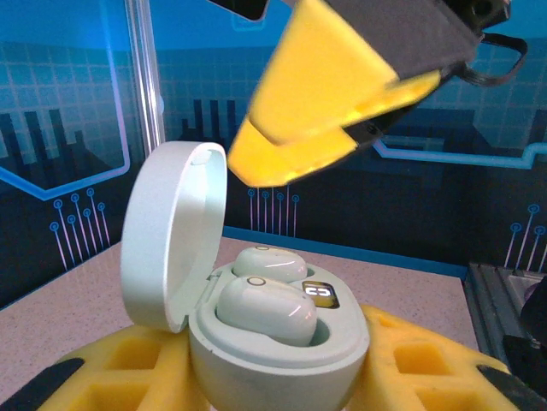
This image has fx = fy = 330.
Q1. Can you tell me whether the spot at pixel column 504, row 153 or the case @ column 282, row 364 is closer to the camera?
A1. case @ column 282, row 364

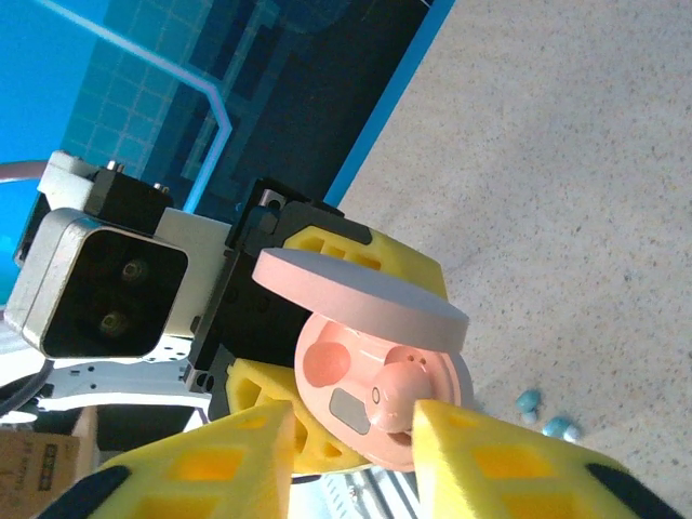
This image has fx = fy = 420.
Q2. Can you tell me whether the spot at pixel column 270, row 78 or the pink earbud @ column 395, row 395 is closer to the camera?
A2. pink earbud @ column 395, row 395

